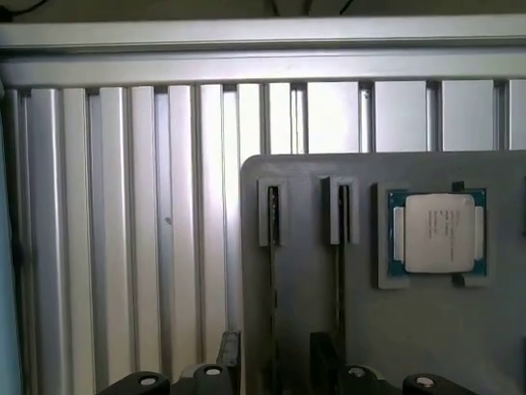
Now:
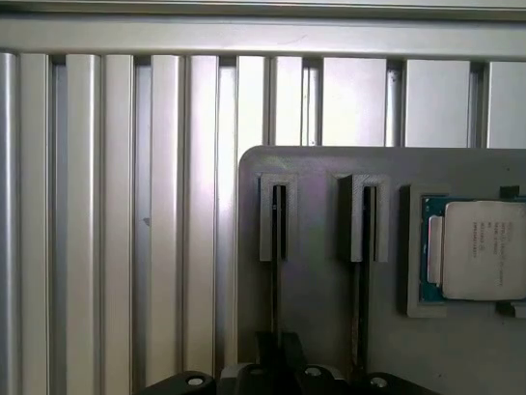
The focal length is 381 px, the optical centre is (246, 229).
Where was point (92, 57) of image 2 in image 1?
[120, 89]
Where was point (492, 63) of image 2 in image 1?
[444, 81]
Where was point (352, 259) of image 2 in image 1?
[332, 242]
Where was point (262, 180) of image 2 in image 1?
[259, 182]
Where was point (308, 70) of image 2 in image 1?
[295, 93]
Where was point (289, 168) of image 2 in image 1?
[280, 172]
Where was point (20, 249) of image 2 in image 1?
[68, 246]
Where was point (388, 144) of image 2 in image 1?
[362, 149]
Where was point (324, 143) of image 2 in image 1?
[310, 150]
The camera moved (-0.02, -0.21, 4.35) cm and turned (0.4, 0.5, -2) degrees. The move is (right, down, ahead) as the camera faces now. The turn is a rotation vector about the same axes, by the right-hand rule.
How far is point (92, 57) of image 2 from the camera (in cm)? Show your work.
Same point in image 1: (120, 89)
Lens distortion: small
Corrected for the turn = (120, 89) rotated by (-0.4, -0.5, 2) degrees = (122, 87)
Parallax in x = 122 - 92 = 30 px
Pixels from centre = 122 - 246 = -124 px
Depth = (focal length · move right - pixels from centre · move ahead) / parallax = (381 · (-0.02) - (-124) · 4.35) / 30 = (-7.62 - (-539.4)) / 30 = 531.78 / 30 = 17.7 cm
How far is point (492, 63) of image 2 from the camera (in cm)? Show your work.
Same point in image 1: (444, 81)
Lens distortion: small
Corrected for the turn = (444, 81) rotated by (-0.4, -0.5, 2) degrees = (444, 92)
Parallax in x = 444 - 492 = -48 px
Pixels from centre = 444 - 246 = 198 px
Depth = (focal length · move right - pixels from centre · move ahead) / parallax = (381 · (-0.02) - 198 · 4.35) / (-48) = (-7.62 - 861.3) / (-48) = -868.92 / (-48) = 18.1 cm
